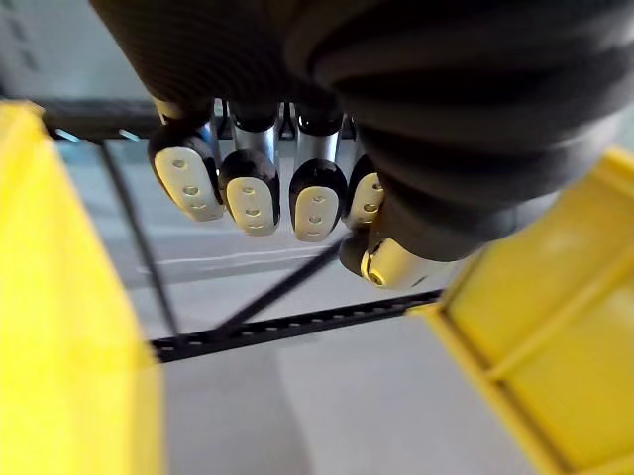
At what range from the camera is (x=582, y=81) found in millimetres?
41

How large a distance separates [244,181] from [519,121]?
0.303 ft

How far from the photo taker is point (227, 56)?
65mm

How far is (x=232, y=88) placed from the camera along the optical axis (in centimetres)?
7.5

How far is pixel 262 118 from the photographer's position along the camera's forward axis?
0.440 ft

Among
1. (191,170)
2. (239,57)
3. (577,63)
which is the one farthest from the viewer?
(191,170)

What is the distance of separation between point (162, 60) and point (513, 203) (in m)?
0.079

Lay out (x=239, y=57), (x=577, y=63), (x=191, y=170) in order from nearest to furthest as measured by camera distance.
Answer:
(x=577, y=63)
(x=239, y=57)
(x=191, y=170)

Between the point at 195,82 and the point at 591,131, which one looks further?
the point at 195,82

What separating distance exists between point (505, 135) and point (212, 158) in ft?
0.315

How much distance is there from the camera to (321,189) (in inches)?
4.60

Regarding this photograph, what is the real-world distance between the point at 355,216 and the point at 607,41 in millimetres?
87

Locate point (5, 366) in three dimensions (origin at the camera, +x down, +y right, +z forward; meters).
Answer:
(0.063, -0.166, 0.154)

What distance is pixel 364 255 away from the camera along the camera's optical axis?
11.7cm

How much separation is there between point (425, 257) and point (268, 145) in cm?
8.9

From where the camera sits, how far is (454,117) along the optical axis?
0.049m

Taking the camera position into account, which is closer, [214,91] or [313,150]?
[214,91]

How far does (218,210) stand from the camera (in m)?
0.126

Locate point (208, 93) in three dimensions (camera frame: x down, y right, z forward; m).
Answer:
(-0.040, -0.029, 0.077)

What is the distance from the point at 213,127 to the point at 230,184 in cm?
2.1

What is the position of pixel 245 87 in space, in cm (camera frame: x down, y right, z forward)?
(-4.0, -1.9, 7.4)

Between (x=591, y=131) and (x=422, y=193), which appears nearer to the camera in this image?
(x=591, y=131)

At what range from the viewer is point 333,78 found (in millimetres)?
56
